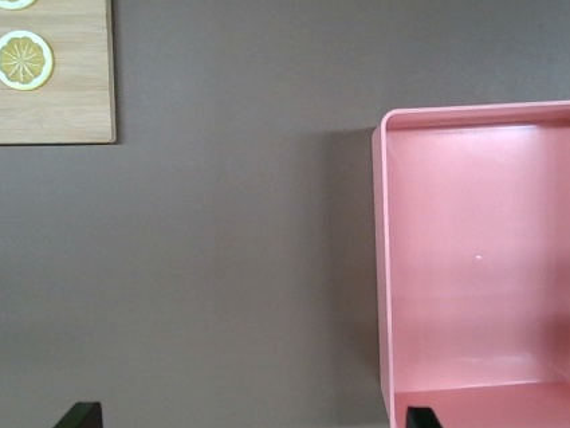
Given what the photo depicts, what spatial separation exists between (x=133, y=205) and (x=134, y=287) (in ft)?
0.296

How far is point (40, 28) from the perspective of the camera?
1.738 ft

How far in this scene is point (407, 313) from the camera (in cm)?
57.7

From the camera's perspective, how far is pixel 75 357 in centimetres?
57.7

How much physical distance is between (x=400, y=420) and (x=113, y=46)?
0.488m

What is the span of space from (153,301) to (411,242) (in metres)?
0.291

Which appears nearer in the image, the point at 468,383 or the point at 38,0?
the point at 38,0

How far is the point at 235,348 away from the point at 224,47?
0.325 m

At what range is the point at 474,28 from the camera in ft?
1.790

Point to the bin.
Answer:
(380, 266)

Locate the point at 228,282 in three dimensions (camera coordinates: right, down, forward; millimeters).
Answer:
(-62, 76, 571)

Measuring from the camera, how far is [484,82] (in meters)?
0.552

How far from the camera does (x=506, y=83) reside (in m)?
0.552

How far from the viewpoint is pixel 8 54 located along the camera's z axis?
1.744ft

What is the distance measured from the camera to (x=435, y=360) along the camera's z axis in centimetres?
58.3

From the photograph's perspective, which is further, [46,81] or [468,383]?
[468,383]

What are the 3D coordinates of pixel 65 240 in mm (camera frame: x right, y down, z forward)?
(-238, 29, 564)

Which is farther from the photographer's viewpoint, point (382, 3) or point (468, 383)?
point (468, 383)
